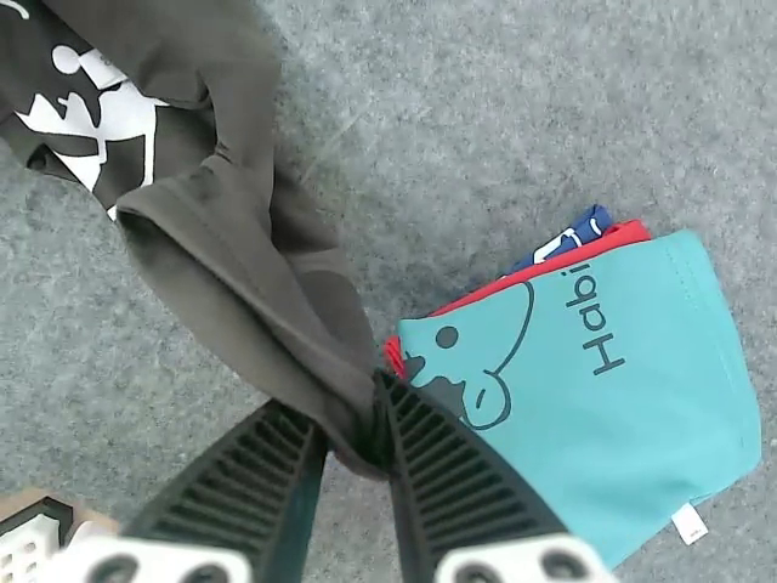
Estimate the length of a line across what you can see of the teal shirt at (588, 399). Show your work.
Physical span ≈ 13.0 cm
Endpoints: (546, 275), (638, 547)
Span in the image = √((638 - 546)² + (547 - 275)²) = 287 px
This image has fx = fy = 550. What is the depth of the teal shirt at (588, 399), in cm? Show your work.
Distance from the camera = focal length × physical span / span in the image = 550 × 13.0 / 287 = 24.9 cm
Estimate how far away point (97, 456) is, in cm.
26.3
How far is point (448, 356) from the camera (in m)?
0.242
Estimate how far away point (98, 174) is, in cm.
22.2
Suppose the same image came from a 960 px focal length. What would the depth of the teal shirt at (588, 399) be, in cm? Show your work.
Distance from the camera = focal length × physical span / span in the image = 960 × 13.0 / 287 = 43.5 cm
